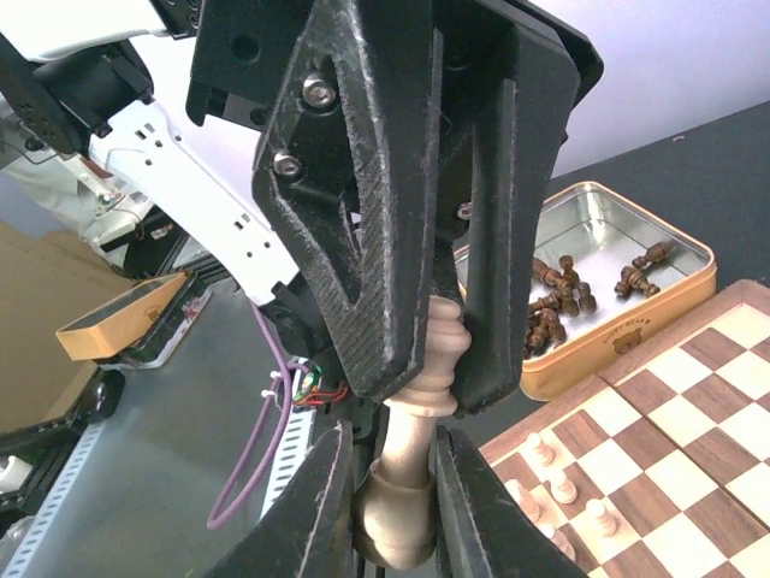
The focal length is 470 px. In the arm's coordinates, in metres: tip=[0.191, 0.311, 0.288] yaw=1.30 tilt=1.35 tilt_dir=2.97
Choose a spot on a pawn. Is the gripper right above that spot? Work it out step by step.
Pawn: at (562, 488)
Going straight down, the gripper lands at: (393, 454)
Error right in the image ≈ 0.017 m
Error up in the image ≈ 0.110 m (as if seen from straight overhead; perspective puts the point's pixel below the landing spot)
Image right, in the arm's axes = (cos(yaw), sin(yaw)) = (cos(1.30), sin(1.30)) = (0.267, 0.964)
Image up, in the arm's axes = (-sin(yaw), cos(yaw)) = (-0.964, 0.267)
Move = error right × image right + error up × image up = 0.017 × (0.267, 0.964) + 0.110 × (-0.964, 0.267) = (-0.102, 0.046) m
New position = tip + move = (0.191, 0.311) + (-0.102, 0.046) = (0.089, 0.357) m
Length of the move = √((-0.102)² + 0.046²) = 0.112 m
Lined up (within 0.02 m)? 0.112 ≥ 0.02, so no
